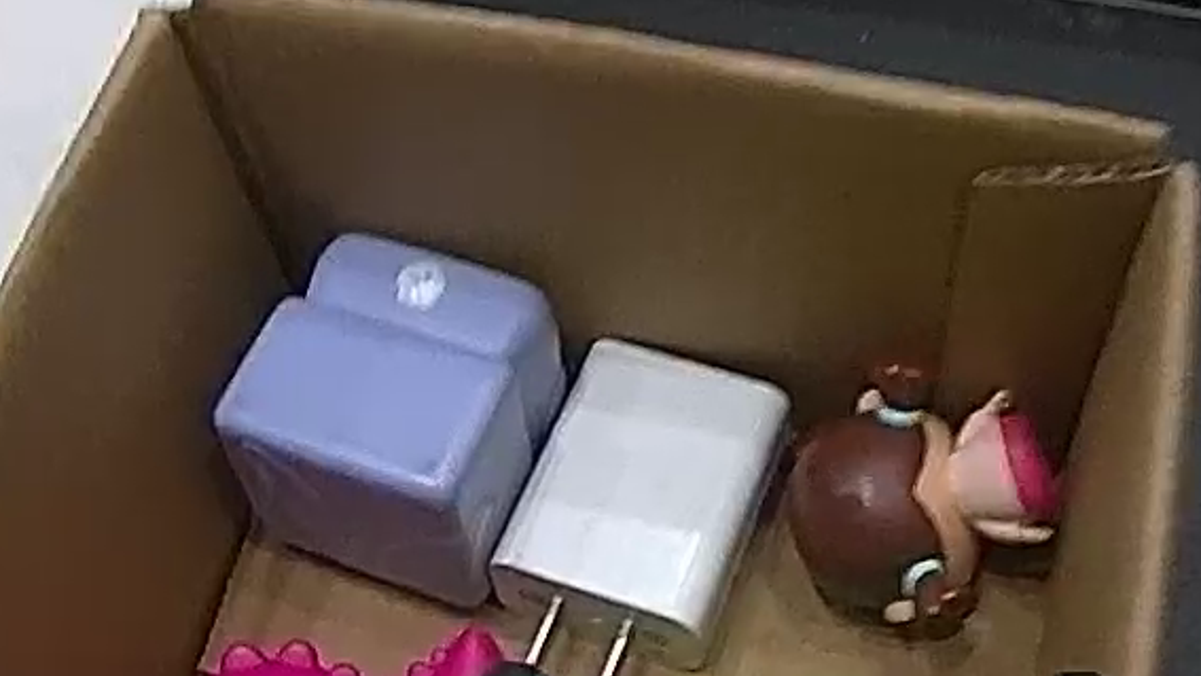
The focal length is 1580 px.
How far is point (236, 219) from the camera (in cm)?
25.1
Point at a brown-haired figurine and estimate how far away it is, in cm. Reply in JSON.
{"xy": [916, 513], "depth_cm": 25.1}
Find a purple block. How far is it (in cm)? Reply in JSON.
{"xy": [386, 439], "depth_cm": 23.8}
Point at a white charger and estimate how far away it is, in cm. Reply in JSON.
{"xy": [640, 535], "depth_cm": 25.5}
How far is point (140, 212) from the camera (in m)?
0.225
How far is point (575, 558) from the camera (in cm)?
25.2
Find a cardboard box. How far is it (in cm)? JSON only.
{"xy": [47, 407], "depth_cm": 20.8}
